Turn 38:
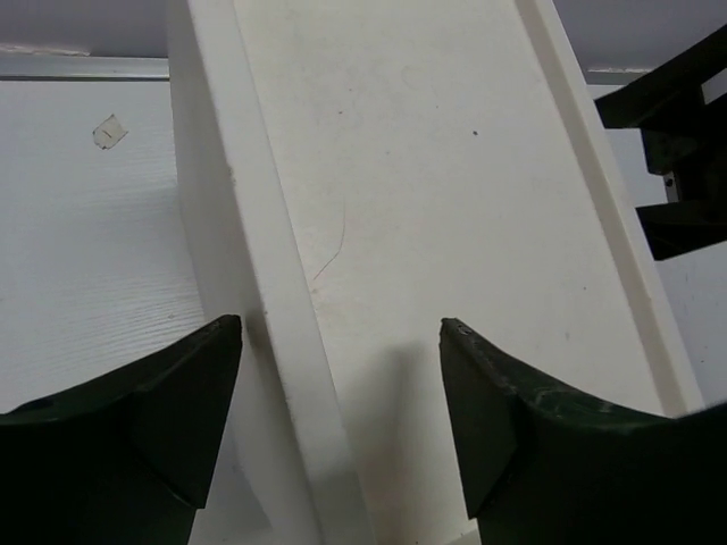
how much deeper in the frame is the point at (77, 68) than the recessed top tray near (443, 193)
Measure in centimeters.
20.5
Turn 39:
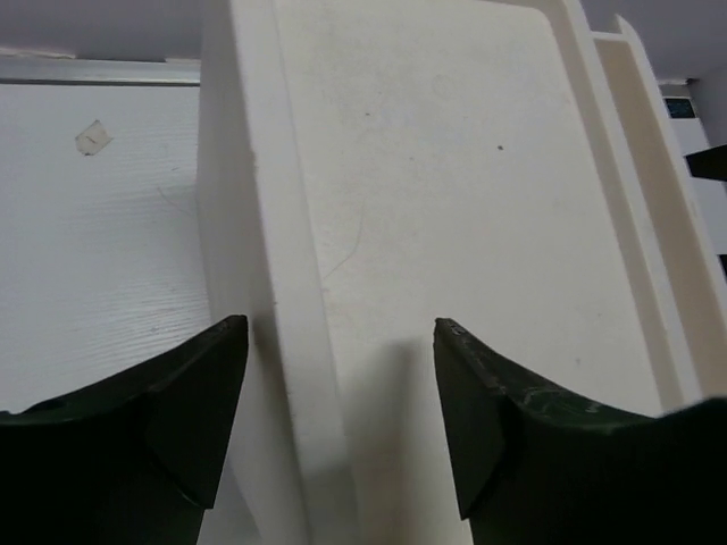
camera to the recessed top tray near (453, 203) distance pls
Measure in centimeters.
18.9
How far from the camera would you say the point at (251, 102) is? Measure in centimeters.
14.1
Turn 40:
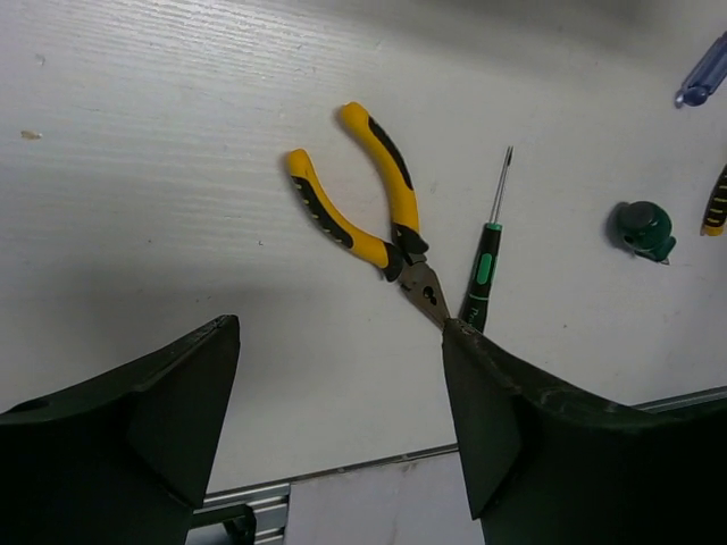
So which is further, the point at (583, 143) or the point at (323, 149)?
point at (583, 143)
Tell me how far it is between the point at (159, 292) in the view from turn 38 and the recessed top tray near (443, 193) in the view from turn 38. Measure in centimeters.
27.7
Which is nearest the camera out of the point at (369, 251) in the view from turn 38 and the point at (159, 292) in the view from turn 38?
point at (369, 251) in the view from turn 38
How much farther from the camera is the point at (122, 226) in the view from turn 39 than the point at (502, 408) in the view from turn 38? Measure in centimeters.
28.7
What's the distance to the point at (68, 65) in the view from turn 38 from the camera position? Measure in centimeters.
39.4
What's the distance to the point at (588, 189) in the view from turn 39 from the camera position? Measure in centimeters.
21.8
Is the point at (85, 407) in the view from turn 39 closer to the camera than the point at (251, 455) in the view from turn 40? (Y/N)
Y
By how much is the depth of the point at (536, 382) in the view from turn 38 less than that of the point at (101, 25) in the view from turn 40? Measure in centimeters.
8.6
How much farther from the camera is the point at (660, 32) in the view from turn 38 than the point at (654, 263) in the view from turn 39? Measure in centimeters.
38.3
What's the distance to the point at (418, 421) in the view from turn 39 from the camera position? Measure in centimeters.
15.8
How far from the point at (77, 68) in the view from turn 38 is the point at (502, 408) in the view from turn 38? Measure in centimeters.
46.8
